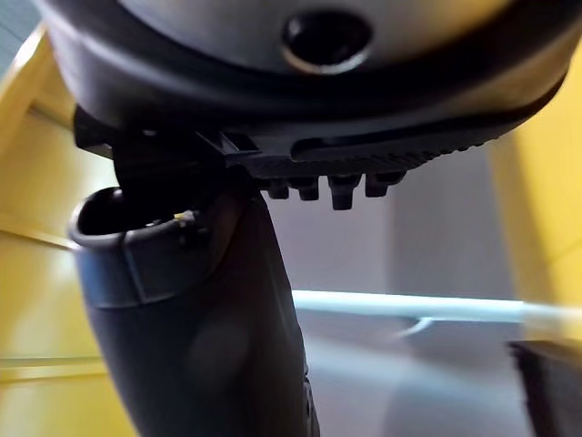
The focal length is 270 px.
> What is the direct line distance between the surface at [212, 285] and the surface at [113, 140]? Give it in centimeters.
4.0 centimeters
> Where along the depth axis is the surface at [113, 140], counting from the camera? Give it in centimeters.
6.2 centimeters
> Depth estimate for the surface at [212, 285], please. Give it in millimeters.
56 millimeters
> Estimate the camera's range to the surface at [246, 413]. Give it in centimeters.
6.9 centimeters
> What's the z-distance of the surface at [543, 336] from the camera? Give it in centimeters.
21.3 centimeters
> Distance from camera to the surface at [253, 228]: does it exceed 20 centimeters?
No
